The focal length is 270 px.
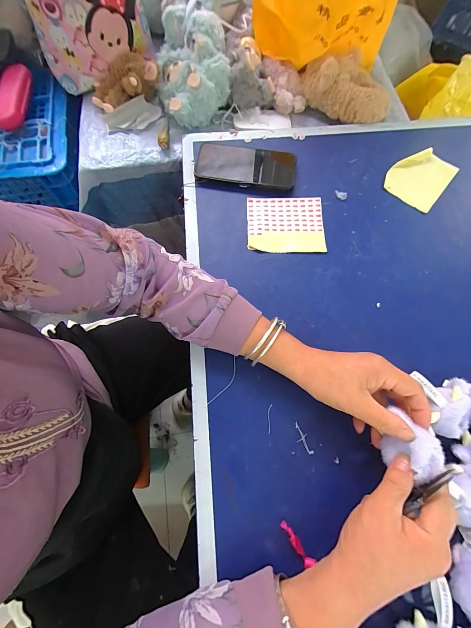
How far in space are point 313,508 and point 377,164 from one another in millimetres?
528

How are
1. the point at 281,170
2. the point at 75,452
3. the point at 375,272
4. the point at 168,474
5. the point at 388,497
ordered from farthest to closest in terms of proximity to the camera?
the point at 168,474, the point at 281,170, the point at 375,272, the point at 75,452, the point at 388,497

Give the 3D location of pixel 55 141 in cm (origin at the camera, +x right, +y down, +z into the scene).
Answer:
(-33.2, -31.9, 49.0)

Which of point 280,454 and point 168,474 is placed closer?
point 280,454

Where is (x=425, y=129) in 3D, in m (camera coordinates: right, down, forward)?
(0.342, -0.331, 0.476)

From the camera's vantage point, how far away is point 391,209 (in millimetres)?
438

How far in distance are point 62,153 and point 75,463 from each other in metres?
0.517

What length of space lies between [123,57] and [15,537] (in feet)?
2.284

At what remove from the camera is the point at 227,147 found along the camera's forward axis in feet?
1.534

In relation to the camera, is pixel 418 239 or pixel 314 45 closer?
pixel 418 239

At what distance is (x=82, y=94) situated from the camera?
0.506 meters

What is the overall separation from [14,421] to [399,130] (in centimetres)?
69.4

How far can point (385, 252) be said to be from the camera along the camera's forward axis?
1.345ft

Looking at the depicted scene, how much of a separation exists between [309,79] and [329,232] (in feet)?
1.083

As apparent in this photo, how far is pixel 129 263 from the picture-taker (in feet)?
0.961

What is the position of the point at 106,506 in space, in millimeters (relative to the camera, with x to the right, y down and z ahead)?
(-177, 264, 363)

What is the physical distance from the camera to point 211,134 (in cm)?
46.8

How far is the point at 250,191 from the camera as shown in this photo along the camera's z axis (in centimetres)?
43.8

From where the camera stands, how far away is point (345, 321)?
373 millimetres

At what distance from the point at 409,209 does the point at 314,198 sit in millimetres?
160

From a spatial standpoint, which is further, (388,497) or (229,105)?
(229,105)

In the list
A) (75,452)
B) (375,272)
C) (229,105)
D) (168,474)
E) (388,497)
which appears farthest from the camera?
(168,474)

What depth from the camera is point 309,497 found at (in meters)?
0.305
